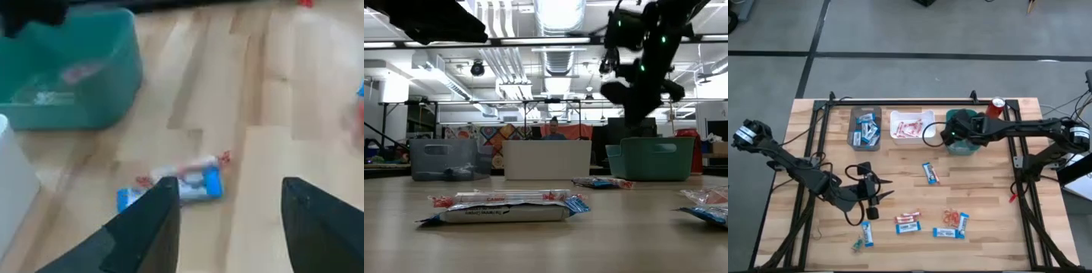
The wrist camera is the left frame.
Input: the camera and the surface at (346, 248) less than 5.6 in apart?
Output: yes
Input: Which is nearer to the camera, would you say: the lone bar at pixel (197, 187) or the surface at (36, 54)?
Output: the lone bar at pixel (197, 187)
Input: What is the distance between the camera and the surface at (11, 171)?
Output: 361 mm
